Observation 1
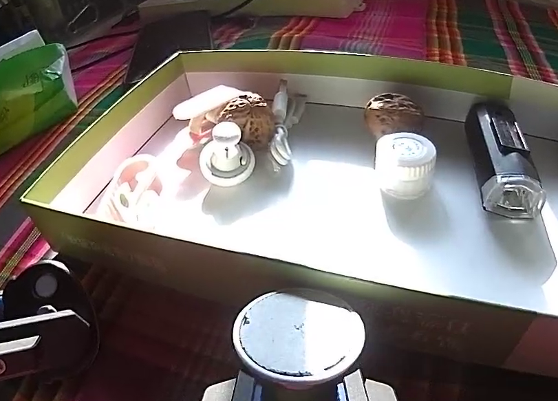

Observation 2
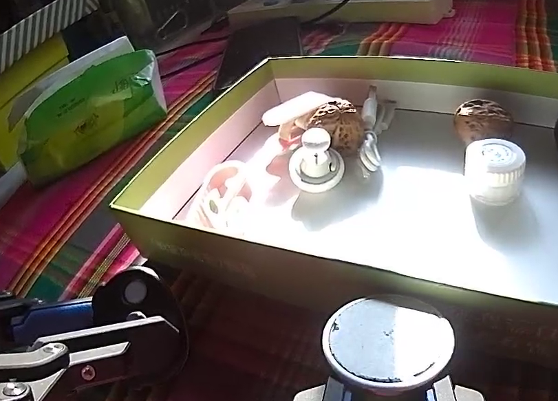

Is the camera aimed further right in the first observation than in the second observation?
yes
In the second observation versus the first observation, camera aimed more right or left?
left
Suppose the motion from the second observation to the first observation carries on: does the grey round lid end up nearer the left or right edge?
left
